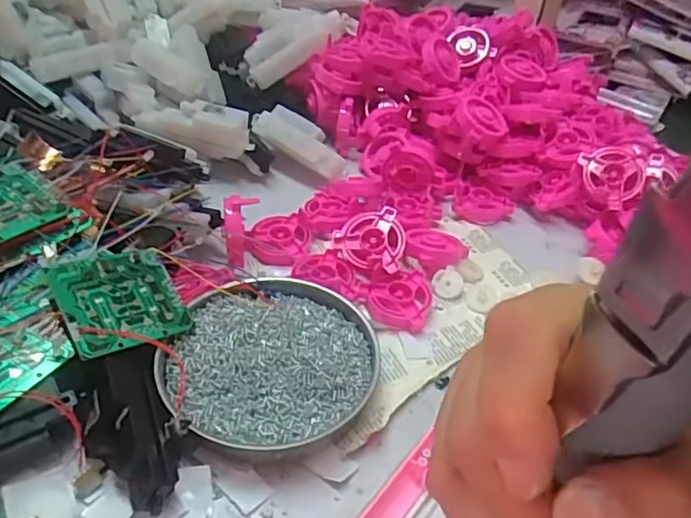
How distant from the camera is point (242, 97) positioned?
608 mm

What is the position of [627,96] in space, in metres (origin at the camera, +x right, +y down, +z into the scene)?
(0.328, -0.189, 0.701)

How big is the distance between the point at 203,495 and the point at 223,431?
0.117 feet

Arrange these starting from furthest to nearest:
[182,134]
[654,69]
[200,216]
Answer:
[654,69]
[182,134]
[200,216]

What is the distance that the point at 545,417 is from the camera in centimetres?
13.9

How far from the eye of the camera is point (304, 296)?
0.431m

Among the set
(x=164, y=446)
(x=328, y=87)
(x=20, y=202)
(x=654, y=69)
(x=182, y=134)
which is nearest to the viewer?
(x=164, y=446)

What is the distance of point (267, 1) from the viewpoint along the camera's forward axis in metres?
0.640

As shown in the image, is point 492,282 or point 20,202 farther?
point 492,282

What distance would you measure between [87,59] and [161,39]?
0.248 ft

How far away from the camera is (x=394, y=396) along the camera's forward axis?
0.386 metres

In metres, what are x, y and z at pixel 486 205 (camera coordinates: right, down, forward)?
(0.125, -0.048, 0.535)

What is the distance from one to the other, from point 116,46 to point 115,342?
371 millimetres

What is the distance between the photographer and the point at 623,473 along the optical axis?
14.1 cm

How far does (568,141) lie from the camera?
538 mm

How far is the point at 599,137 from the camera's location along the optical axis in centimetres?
54.6

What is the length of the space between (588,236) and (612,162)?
0.067m

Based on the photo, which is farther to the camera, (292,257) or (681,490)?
(292,257)

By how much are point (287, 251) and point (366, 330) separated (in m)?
0.106

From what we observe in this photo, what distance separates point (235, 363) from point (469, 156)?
0.951ft

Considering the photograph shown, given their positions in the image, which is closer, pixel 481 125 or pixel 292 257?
pixel 292 257

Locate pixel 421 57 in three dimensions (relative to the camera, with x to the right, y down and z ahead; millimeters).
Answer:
(74, -197, 589)

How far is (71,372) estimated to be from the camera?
0.344 meters
